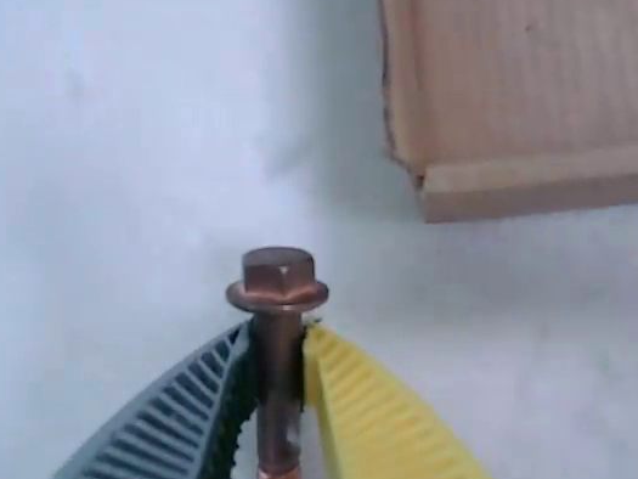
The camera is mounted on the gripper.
Query: Which is closer to the camera if you compare pixel x=192, y=465 and the copper bolt at x=276, y=282? Answer in a sentence.
Result: Pixel x=192, y=465 is nearer.
Query: Can you estimate how far the copper bolt at x=276, y=282 is from pixel x=410, y=443? Roughly is fine. Answer in a sentence.
Result: It's about 0.04 meters.
Query: Distance from pixel x=157, y=406 to pixel x=430, y=371? Roughly is fine. Tell me briefly.
Result: Estimated: 0.10 meters.
Query: Need the farther of pixel x=84, y=89 and pixel x=410, y=443 from the camera. Answer in a sentence.
Result: Pixel x=84, y=89 is more distant.
Query: Give the range difference of pixel x=430, y=371 relative to pixel x=157, y=406. Roughly is fine. Tell me briefly.
Result: Approximately 0.08 meters.
Query: Of the two, pixel x=467, y=234 and pixel x=264, y=435, which one is farther back? Answer in a sentence.
Result: That would be pixel x=467, y=234.
Query: How far is it from pixel x=192, y=465 over to pixel x=84, y=89? Roughly is fine. Tell me briefly.
Result: Straight line: 0.13 meters.
